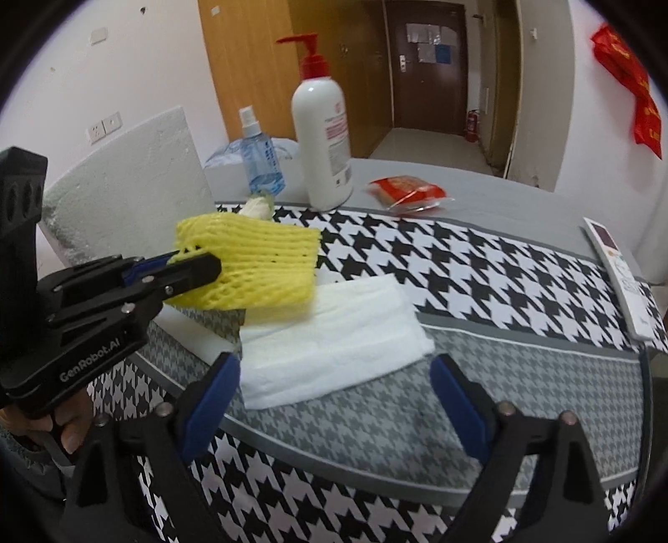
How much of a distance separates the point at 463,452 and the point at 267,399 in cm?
12.1

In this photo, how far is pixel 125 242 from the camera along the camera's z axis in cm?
16.6

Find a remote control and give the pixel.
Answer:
[618, 267]

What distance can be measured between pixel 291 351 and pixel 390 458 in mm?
89

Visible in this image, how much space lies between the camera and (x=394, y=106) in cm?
287.0

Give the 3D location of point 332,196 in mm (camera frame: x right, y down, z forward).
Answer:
(-2, -94, 266)

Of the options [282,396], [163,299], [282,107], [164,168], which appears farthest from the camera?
[282,107]

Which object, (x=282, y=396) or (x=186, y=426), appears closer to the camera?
(x=186, y=426)

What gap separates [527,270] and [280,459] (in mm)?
247

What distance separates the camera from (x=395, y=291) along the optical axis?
0.182 meters

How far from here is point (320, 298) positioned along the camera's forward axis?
0.180 m

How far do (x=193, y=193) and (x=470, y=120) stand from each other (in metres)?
3.576

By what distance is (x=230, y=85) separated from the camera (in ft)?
3.470

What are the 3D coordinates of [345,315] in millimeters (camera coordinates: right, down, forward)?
(8, 21, 170)

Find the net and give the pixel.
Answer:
[255,259]

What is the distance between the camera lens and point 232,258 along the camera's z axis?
0.150m

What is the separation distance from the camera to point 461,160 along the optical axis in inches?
84.72

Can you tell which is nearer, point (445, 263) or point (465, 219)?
point (445, 263)

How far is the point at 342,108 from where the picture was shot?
0.720ft

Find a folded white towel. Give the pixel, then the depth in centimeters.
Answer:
(334,334), 16.3 centimeters
